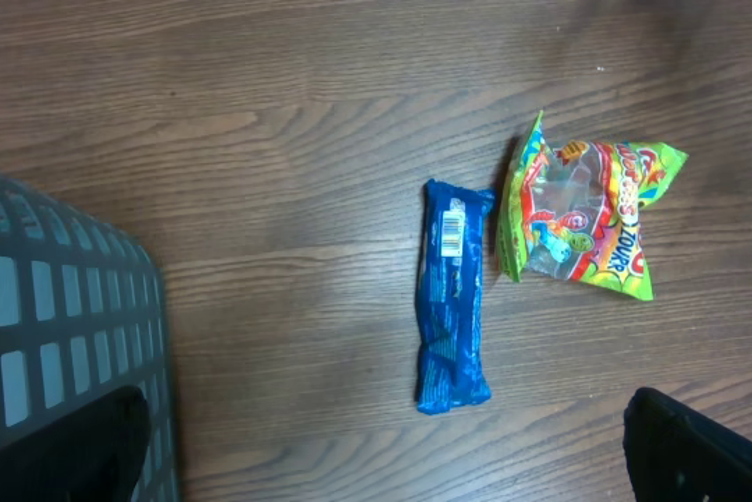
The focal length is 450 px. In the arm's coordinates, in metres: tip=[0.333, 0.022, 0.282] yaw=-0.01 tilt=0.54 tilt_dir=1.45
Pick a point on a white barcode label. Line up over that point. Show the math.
White barcode label: at (451, 216)
Going straight down, the gripper lands at: (358, 320)
Offset right in the image ≈ 0.075 m
Offset up in the image ≈ 0.086 m
Image right, in the arm's axes = (cos(yaw), sin(yaw)) = (cos(-0.01), sin(-0.01)) = (1.000, -0.010)
Image up, in the arm's axes = (-sin(yaw), cos(yaw)) = (0.010, 1.000)
Move = offset right × image right + offset up × image up = 0.075 × (1.000, -0.010) + 0.086 × (0.010, 1.000) = (0.076, 0.085) m
Goal = tip + move = (0.333, 0.022) + (0.076, 0.085) = (0.409, 0.107) m
Length of the move = √(0.076² + 0.085²) = 0.114 m
Already lined up (within 0.02 m)? 0.114 ≥ 0.02, so no
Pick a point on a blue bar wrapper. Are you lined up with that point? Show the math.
Blue bar wrapper: at (454, 388)
Going straight down, the gripper lands at: (358, 320)
Offset right in the image ≈ 0.079 m
Offset up in the image ≈ -0.053 m
Image right, in the arm's axes = (cos(yaw), sin(yaw)) = (cos(-0.01), sin(-0.01)) = (1.000, -0.010)
Image up, in the arm's axes = (-sin(yaw), cos(yaw)) = (0.010, 1.000)
Move = offset right × image right + offset up × image up = 0.079 × (1.000, -0.010) + (-0.053) × (0.010, 1.000) = (0.078, -0.054) m
Goal = tip + move = (0.333, 0.022) + (0.078, -0.054) = (0.411, -0.032) m
Length of the move = √(0.078² + (-0.054)²) = 0.095 m
Lined up (within 0.02 m)? 0.095 ≥ 0.02, so no
